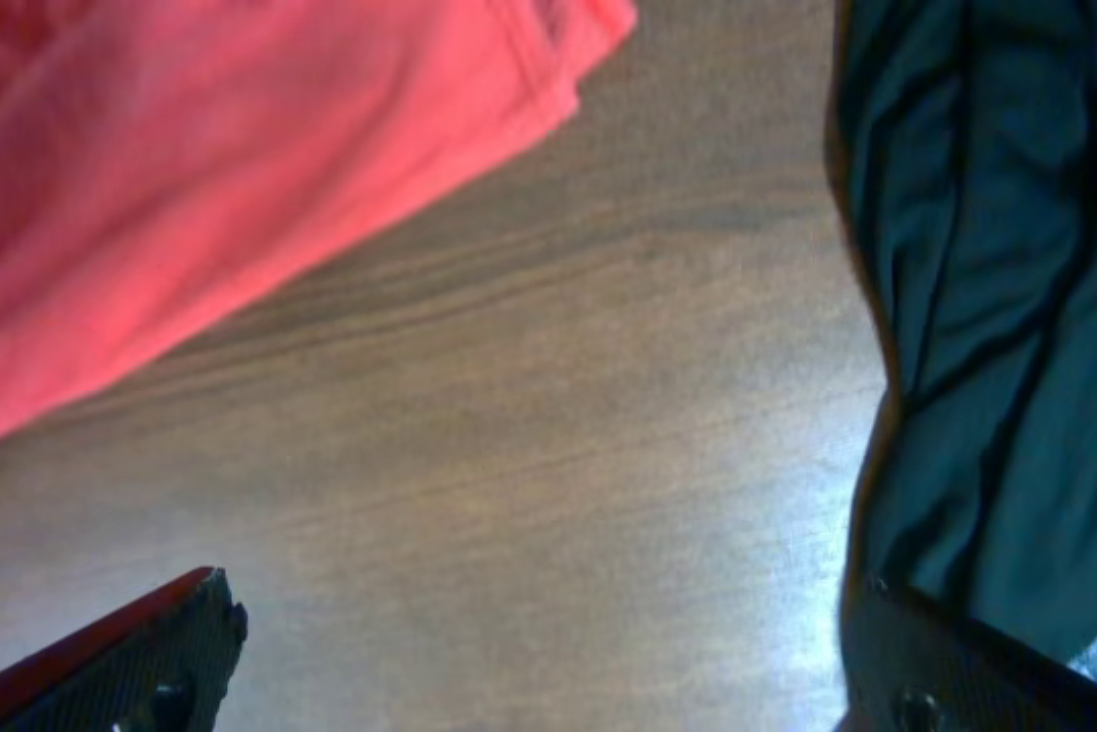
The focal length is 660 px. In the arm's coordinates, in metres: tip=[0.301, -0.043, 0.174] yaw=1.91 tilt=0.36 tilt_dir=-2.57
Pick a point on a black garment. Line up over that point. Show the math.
Black garment: at (1018, 100)
Where the gripper would land: (581, 413)
Error right in the picture ≈ 0.156 m
Error up in the picture ≈ 0.117 m
Picture right, in the arm's axes = (cos(yaw), sin(yaw)) = (cos(1.91), sin(1.91)) = (-0.333, 0.943)
Picture up, in the arm's axes = (-sin(yaw), cos(yaw)) = (-0.943, -0.333)
Move = error right × picture right + error up × picture up = 0.156 × (-0.333, 0.943) + 0.117 × (-0.943, -0.333) = (-0.162, 0.108) m
Goal = tip + move = (0.301, -0.043) + (-0.162, 0.108) = (0.139, 0.065) m
Distance to move = √((-0.162)² + 0.108²) = 0.195 m
Lined up already (within 0.02 m)? 0.195 ≥ 0.02, so no
